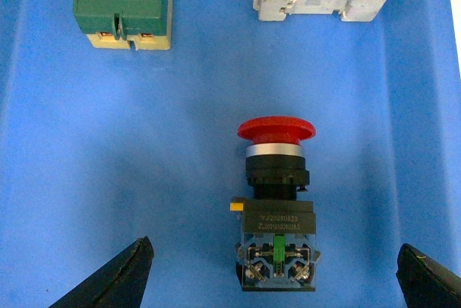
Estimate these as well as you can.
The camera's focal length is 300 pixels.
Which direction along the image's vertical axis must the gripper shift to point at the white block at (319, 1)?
up
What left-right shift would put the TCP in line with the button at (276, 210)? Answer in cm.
0.5 centimeters right
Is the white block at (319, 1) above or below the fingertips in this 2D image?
above
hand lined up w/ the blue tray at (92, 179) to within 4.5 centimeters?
no
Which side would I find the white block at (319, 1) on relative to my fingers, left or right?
right
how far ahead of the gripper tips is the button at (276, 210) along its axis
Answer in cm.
2.8 centimeters
